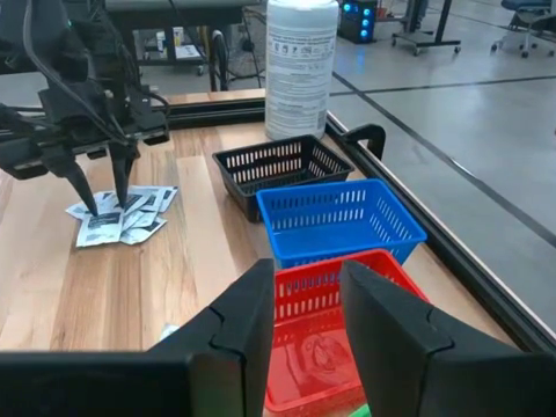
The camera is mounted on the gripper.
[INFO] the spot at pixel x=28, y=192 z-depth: 500 mm
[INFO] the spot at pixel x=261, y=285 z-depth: 86 mm
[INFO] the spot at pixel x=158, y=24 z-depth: 968 mm
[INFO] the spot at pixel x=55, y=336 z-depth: 327 mm
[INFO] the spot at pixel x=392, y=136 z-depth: 2552 mm
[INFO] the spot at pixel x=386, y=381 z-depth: 75 mm
